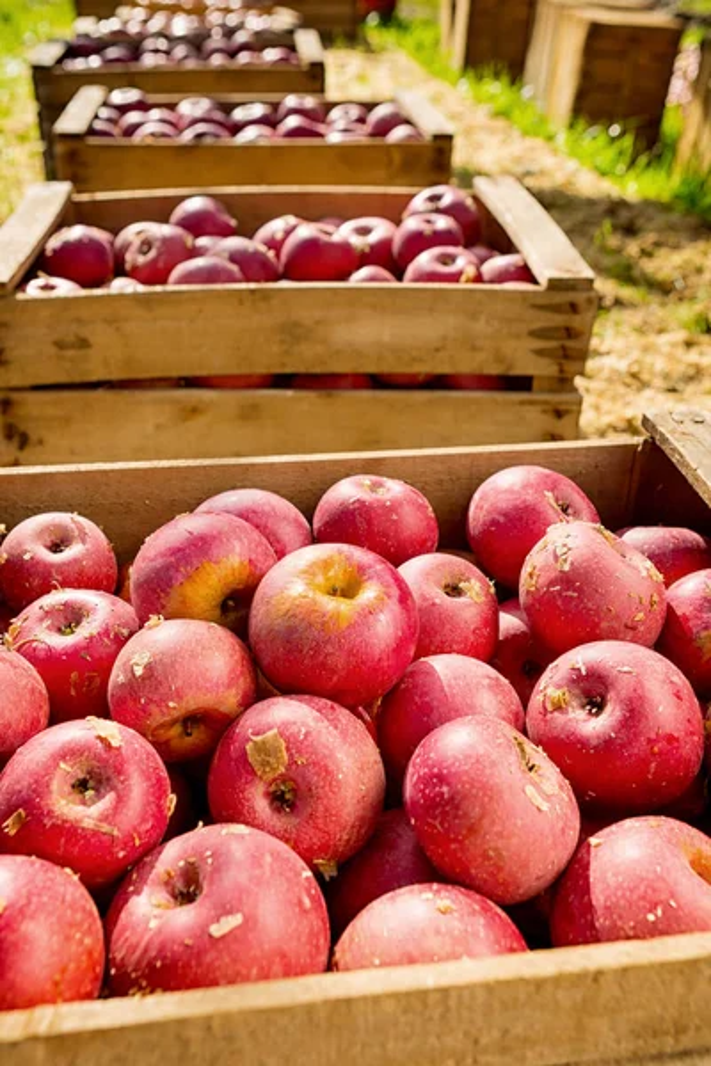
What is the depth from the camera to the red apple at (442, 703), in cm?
57.5
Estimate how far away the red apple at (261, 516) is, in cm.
66.8
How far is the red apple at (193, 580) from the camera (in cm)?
60.7
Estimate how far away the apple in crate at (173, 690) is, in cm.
54.9
